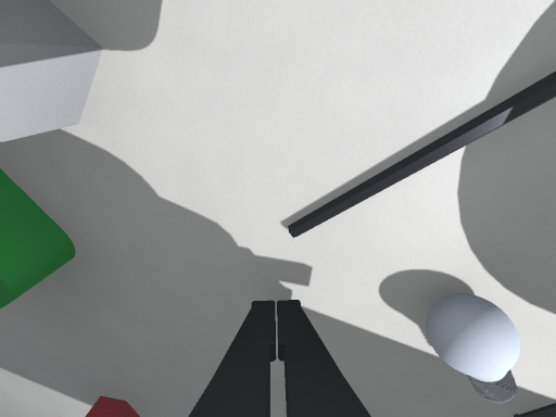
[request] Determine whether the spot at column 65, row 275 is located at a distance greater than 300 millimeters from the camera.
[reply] No.
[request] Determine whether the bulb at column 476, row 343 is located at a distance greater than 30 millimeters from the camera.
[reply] Yes.
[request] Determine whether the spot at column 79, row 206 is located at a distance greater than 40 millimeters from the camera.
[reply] Yes.
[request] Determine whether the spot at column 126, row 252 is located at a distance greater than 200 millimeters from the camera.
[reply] No.
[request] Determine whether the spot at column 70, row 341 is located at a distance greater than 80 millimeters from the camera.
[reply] Yes.
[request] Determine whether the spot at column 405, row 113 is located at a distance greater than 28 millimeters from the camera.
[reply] Yes.
